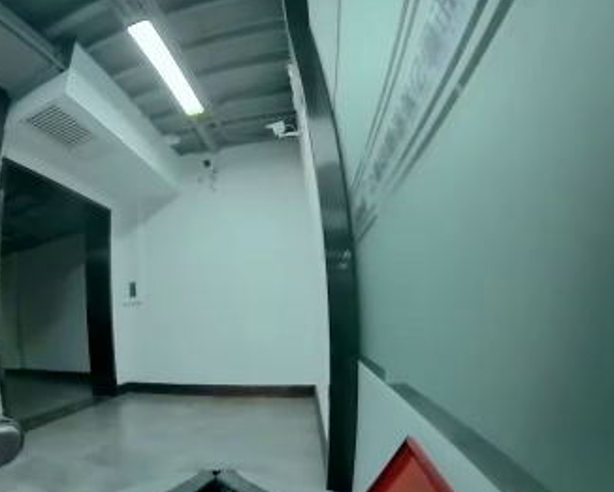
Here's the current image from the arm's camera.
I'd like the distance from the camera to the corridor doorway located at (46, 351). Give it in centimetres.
296.3 centimetres
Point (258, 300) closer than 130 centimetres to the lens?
no
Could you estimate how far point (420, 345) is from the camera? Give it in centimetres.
52.3 centimetres
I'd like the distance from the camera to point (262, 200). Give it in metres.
3.610 metres
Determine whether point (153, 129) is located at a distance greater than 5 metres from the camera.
no
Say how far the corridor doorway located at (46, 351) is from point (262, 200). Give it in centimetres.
410.4 centimetres
